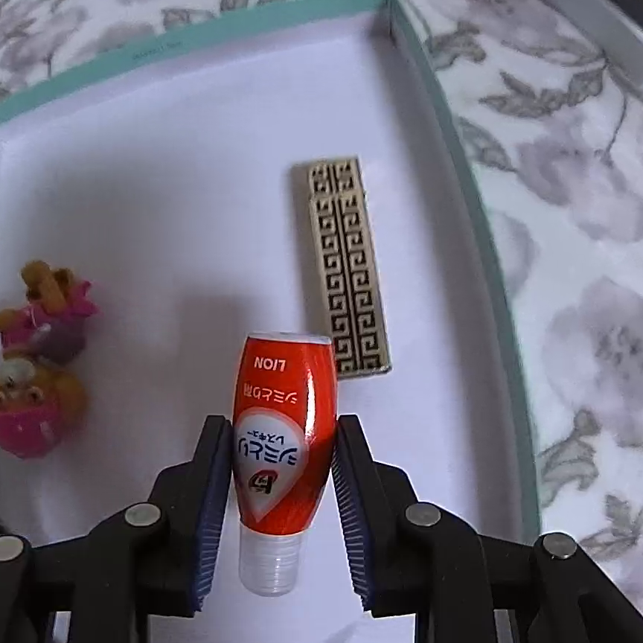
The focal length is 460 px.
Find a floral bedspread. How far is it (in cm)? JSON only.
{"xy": [638, 242], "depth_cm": 15.1}
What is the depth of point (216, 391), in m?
0.17
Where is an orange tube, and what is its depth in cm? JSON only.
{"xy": [286, 390], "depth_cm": 10.7}
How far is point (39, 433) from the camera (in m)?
0.15
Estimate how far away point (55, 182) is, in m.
0.21
